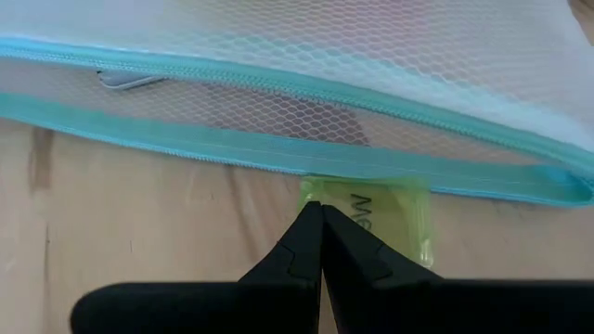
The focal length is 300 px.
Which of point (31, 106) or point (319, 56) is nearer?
point (319, 56)

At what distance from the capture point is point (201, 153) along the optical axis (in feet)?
0.345

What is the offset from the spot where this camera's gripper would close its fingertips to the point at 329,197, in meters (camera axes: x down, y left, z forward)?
(-0.008, -0.001, -0.003)

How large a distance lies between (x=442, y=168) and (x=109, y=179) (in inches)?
4.73

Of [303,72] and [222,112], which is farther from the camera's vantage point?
[222,112]

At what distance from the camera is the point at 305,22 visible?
0.094 metres

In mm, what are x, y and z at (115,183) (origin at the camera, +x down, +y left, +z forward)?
(5, 65, 107)

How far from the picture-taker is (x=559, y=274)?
105mm

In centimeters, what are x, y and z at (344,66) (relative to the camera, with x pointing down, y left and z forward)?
(-2.9, -1.4, 8.6)

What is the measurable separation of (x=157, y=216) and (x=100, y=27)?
0.061m

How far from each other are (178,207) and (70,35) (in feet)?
0.199

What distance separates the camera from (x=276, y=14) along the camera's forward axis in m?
0.095

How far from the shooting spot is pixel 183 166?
110mm

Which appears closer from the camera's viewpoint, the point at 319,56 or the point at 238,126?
the point at 319,56

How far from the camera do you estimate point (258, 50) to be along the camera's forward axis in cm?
8.6

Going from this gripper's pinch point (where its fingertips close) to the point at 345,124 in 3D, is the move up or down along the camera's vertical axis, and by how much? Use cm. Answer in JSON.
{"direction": "up", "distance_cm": 3.4}

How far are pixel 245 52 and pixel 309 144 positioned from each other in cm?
3.9

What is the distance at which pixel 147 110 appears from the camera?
111mm

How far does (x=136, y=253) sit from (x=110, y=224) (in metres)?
0.014

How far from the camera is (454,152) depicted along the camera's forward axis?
0.108 m

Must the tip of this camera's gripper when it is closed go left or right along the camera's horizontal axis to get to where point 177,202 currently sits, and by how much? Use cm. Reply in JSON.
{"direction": "left", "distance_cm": 5.2}

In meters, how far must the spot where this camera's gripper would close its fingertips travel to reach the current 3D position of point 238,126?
0.046

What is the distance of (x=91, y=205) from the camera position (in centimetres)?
10.4

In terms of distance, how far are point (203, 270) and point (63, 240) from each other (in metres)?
0.048

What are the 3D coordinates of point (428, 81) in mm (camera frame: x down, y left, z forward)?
(-26, -39, 88)
